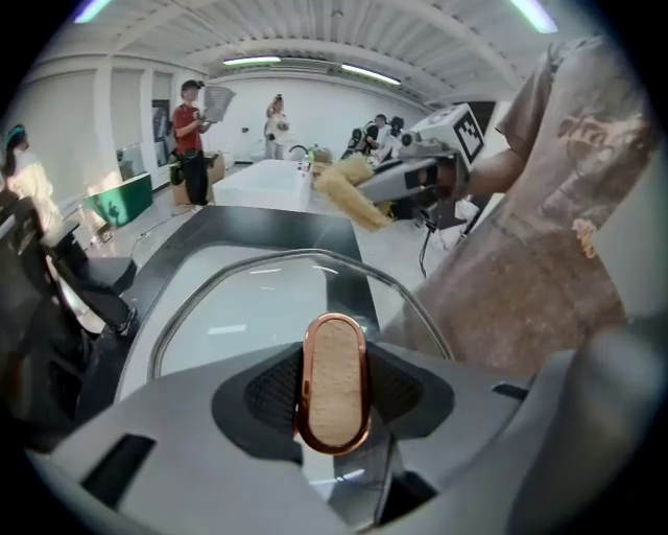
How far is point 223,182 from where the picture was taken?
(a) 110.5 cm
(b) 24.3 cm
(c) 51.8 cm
a
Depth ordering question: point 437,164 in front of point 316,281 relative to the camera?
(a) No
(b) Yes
b
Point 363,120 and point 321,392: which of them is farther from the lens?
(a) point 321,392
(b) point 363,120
b
